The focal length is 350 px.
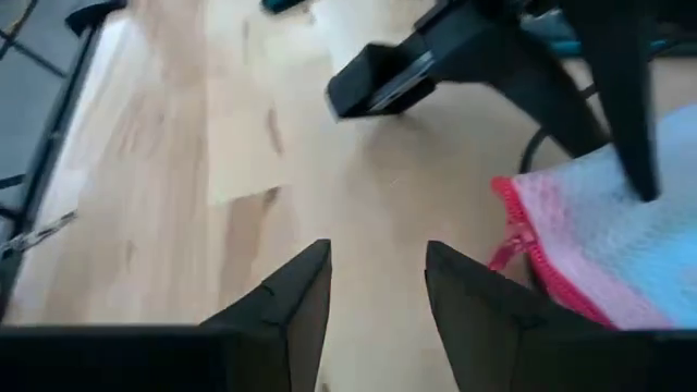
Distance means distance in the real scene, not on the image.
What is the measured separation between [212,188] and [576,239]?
0.17 m

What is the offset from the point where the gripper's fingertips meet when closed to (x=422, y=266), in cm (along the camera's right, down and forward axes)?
(2.2, 1.2, 4.2)

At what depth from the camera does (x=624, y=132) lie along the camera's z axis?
0.13 m

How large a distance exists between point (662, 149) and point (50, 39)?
0.46 metres

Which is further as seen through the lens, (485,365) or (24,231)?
(24,231)

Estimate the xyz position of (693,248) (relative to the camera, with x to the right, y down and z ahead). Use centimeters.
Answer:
(12.3, 1.9, 12.4)

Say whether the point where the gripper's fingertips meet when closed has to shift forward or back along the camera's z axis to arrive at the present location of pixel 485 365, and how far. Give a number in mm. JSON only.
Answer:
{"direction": "back", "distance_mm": 39}

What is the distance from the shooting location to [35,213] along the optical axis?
20.3cm

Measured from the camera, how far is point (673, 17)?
0.21m

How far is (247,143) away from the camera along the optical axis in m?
0.21

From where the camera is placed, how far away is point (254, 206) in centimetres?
18.2

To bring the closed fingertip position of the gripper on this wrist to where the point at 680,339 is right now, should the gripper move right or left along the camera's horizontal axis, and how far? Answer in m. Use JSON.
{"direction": "right", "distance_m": 0.023}

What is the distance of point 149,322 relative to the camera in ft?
0.50

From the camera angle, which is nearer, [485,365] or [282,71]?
[485,365]

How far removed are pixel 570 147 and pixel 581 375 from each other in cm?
12.3

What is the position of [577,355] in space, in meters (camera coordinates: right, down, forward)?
(0.031, 0.021, 0.047)

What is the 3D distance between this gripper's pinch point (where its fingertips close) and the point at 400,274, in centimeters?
4.6

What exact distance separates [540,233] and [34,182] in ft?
0.93

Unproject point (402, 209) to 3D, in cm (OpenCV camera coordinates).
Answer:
(2.7, 0.7, 16.9)

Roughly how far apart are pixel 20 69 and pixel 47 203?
0.18 m

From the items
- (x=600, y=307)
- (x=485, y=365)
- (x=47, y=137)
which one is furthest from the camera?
(x=47, y=137)

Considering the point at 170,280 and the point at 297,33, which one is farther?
the point at 297,33

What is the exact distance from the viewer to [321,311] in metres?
0.09

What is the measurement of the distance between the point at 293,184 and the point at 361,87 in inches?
2.38

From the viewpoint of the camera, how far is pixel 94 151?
227mm

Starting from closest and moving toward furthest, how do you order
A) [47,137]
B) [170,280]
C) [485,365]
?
1. [485,365]
2. [170,280]
3. [47,137]

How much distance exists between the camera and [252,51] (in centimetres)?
26.8
